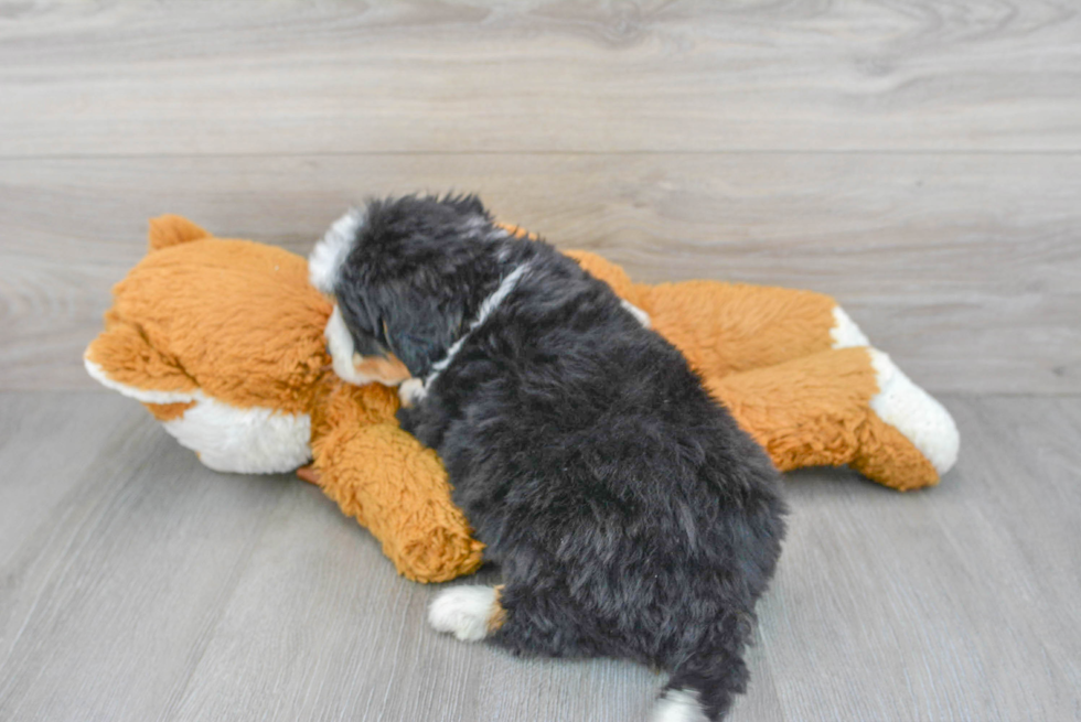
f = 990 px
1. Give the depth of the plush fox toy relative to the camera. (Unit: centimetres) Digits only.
57.1
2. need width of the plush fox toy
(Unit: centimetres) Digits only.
21.6
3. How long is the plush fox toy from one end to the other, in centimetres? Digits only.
54.0
